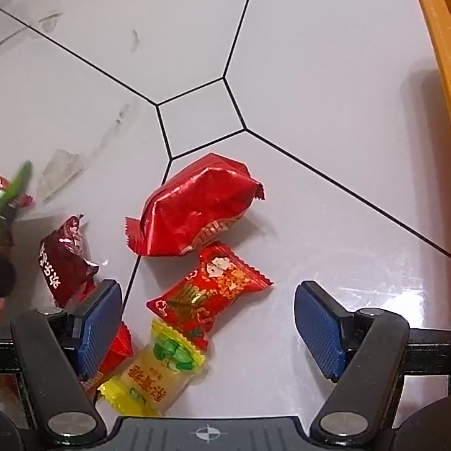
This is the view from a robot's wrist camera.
Operator: With the gripper camera view in mind, would the small red wrapper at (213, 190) be narrower than 2 in? Yes or no?
Robot: Yes
Operator: Looking from the small red wrapper in the image, is the yellow candy up or down?
Robot: Down
